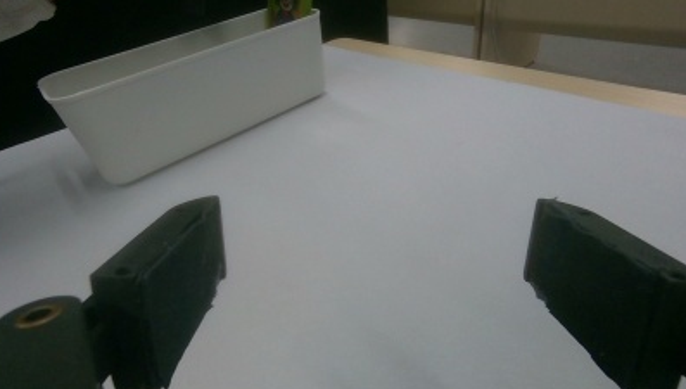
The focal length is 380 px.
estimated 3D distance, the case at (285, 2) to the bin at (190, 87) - 15.6 centimeters
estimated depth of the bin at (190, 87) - 34.9 centimeters
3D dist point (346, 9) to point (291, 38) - 77.6 centimeters
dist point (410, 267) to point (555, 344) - 8.6 centimeters
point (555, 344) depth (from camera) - 18.8 centimeters
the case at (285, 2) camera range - 41.8 centimeters
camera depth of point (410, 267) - 23.8 centimeters
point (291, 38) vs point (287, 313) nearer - point (287, 313)
